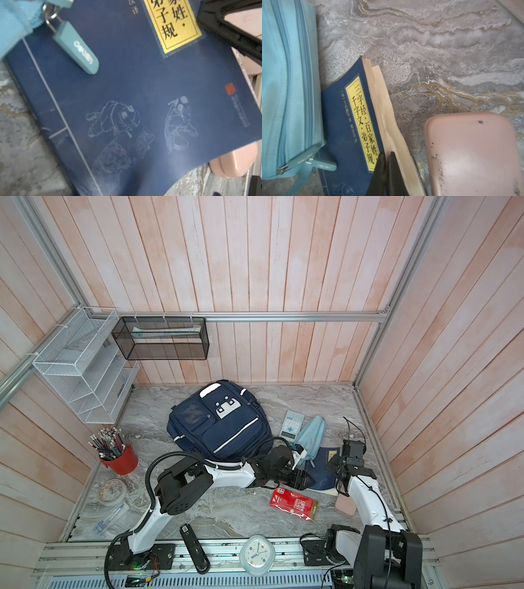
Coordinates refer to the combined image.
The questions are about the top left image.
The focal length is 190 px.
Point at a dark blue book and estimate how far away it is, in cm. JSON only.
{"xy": [128, 96], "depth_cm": 11.5}
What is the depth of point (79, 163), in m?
0.096
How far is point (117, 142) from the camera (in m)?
0.108
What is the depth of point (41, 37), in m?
0.091
